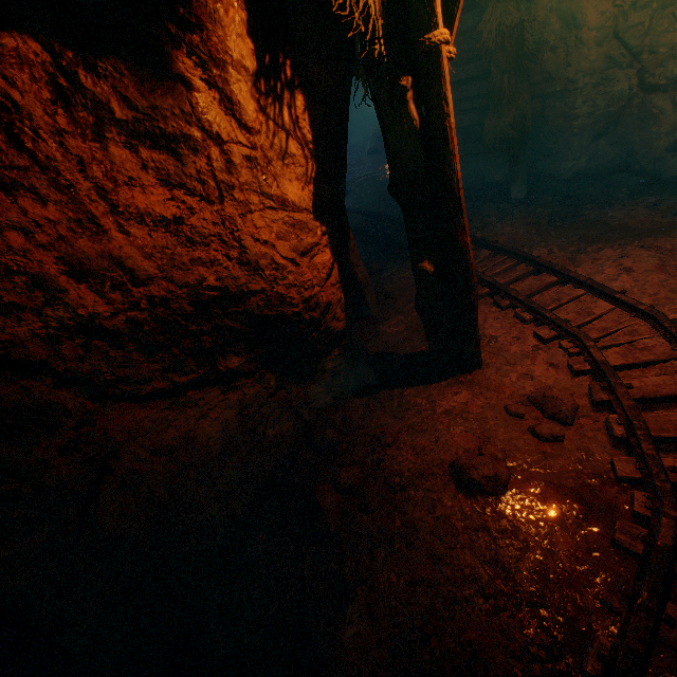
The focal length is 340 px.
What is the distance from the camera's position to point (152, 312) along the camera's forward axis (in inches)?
89.1

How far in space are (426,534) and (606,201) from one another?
6.24 m

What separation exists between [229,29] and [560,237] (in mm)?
5446

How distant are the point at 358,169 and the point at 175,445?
12.4 m

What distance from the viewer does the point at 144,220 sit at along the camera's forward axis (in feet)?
6.61

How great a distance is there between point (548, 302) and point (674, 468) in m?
2.22

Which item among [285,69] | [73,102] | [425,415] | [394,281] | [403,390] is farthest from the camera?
[394,281]

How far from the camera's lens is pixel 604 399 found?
3.03 metres

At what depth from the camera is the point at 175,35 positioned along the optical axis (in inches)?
67.0

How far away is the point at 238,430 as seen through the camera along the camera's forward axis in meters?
3.22

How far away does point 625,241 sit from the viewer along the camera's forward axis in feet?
15.2

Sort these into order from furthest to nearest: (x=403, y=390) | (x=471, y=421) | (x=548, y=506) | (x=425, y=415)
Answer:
(x=403, y=390)
(x=425, y=415)
(x=471, y=421)
(x=548, y=506)

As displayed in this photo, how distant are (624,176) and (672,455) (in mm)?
5542

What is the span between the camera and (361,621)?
244 cm

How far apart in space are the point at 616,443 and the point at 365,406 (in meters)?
2.35

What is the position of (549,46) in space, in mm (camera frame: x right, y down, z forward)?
(3373, -4675, 5410)

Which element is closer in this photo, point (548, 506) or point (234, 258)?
point (234, 258)

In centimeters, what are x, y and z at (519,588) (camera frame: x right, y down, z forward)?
(124, 171, 231)

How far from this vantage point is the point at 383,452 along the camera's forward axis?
3.36 metres

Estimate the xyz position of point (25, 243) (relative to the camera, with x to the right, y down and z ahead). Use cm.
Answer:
(-159, -48, 172)

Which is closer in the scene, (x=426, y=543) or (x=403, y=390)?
(x=426, y=543)

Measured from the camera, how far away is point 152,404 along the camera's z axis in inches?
103
